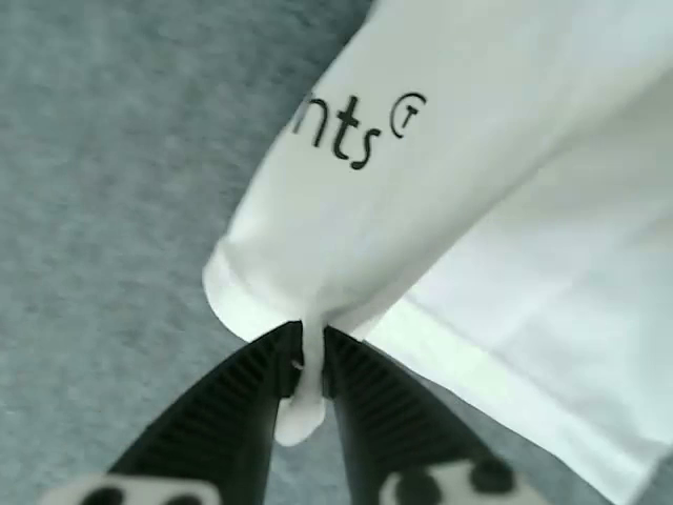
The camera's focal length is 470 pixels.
The distance between the lens and point <653, 453> is 7 inches.
Point <265, 29> sits 7 inches from the camera.
The camera is separated from point <660, 380> by 6 inches.
